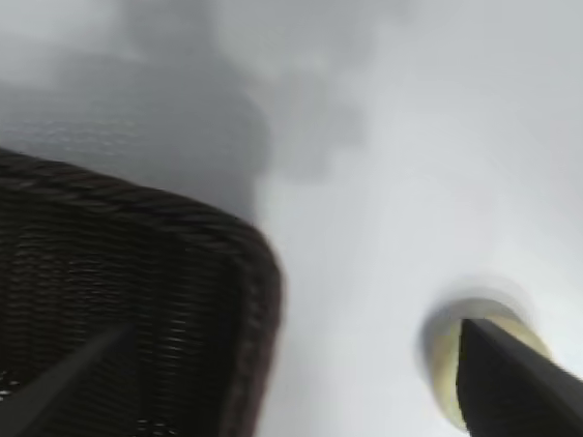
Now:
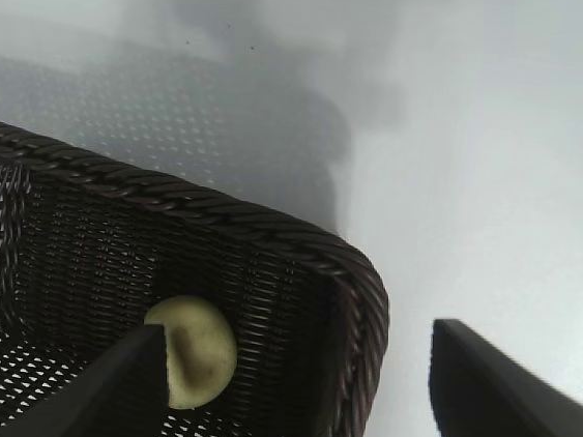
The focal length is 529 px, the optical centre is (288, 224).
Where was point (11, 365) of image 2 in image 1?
out of view
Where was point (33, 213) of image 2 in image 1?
out of view
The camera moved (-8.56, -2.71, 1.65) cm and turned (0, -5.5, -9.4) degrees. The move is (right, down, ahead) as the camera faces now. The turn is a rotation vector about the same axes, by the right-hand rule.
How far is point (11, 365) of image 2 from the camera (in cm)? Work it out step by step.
Match in image 1: out of view, so can't triangulate
Depth by eye ≈ 36.2 cm
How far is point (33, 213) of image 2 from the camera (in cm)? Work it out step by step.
Match in image 1: out of view, so can't triangulate
Depth by eye ≈ 36.8 cm
